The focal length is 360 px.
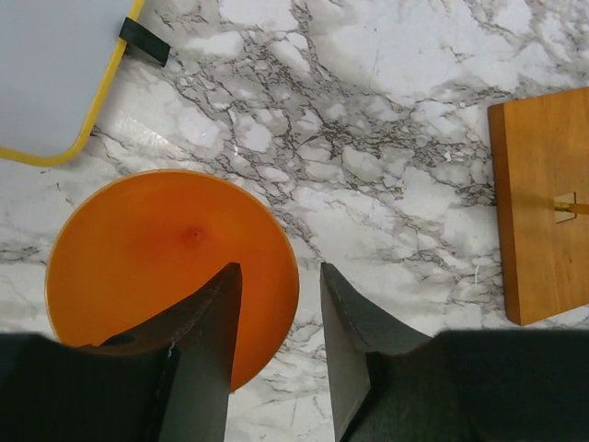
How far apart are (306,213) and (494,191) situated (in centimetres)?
18.6

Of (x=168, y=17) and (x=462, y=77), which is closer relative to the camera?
(x=168, y=17)

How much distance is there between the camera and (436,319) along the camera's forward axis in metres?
0.35

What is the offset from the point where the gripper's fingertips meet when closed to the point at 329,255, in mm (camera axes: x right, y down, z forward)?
(34, 7, 162)

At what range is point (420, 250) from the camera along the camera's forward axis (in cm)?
33.2

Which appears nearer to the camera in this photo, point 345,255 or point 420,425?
point 420,425

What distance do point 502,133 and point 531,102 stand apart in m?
0.04

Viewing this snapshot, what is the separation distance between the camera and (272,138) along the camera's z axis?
286 millimetres

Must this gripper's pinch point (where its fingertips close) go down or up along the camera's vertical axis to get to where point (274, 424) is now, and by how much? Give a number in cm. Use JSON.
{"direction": "down", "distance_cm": 16.0}

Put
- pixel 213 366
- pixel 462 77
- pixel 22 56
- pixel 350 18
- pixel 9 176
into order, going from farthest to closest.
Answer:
pixel 462 77, pixel 350 18, pixel 9 176, pixel 22 56, pixel 213 366

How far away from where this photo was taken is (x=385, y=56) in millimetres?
298

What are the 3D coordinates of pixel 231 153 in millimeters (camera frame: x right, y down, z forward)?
(-51, -56, 280)

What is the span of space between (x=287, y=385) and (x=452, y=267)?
0.19m

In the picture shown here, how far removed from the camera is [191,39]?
0.860ft

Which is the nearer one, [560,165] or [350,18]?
[350,18]

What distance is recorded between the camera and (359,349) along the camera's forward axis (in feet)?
0.21

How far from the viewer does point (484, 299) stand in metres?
0.36

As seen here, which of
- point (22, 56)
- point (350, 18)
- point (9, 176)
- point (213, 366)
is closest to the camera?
point (213, 366)

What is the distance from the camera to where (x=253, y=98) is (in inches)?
10.96

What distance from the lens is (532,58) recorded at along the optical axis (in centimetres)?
33.1

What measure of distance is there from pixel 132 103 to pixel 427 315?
1.021 feet

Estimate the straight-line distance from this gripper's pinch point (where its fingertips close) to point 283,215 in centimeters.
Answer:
15.0

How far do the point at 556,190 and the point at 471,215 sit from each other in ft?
0.27

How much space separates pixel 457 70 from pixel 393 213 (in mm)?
138

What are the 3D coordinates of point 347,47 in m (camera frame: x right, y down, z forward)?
(0.040, -0.144, 0.290)

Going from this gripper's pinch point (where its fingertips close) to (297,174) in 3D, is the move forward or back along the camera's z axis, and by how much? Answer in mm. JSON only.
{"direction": "forward", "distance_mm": 146}

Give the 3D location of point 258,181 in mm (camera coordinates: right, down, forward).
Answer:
(-31, -35, 288)
